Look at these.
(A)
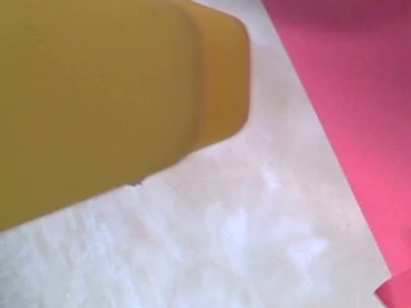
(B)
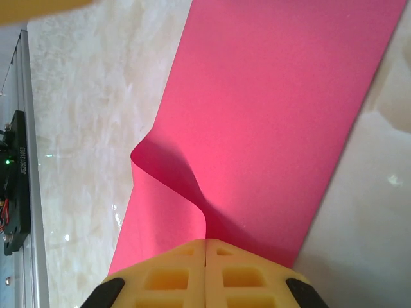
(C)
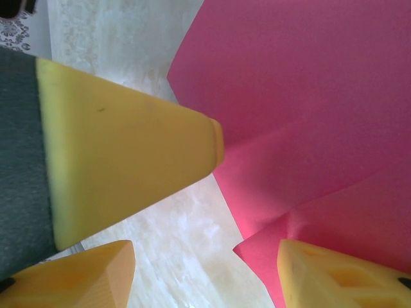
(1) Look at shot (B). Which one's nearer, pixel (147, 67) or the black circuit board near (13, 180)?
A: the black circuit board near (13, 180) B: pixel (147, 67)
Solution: B: pixel (147, 67)
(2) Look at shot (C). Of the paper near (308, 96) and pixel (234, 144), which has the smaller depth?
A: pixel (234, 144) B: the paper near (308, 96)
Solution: B: the paper near (308, 96)
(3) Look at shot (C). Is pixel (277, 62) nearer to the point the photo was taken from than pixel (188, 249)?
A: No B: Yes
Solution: B: Yes
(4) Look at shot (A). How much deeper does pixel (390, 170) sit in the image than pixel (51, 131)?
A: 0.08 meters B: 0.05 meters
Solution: A: 0.08 meters
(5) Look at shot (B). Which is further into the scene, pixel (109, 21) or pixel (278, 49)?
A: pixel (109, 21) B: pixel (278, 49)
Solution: A: pixel (109, 21)
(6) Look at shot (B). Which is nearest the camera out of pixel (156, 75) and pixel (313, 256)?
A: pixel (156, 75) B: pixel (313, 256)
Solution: B: pixel (313, 256)
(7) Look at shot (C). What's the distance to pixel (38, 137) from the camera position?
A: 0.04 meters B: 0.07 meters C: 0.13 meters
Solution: A: 0.04 meters
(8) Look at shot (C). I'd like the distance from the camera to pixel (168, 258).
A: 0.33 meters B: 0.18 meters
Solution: B: 0.18 meters
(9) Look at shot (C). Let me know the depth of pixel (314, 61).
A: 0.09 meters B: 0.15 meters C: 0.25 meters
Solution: A: 0.09 meters
